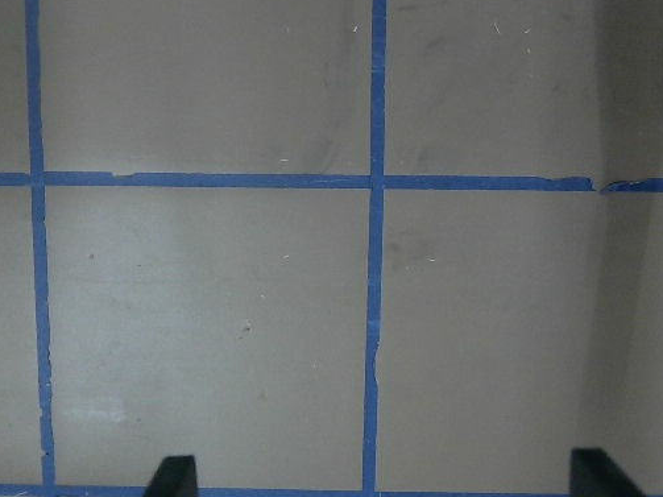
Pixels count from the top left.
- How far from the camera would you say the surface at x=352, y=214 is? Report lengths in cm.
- 43.9 centimetres.
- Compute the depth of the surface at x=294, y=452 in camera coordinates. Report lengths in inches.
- 18.3 inches.
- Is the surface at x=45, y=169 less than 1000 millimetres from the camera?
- Yes.
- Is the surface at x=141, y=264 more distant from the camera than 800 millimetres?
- No.
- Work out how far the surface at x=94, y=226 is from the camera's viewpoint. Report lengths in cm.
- 44.4 centimetres.
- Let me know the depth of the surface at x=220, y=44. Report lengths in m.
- 0.425 metres.
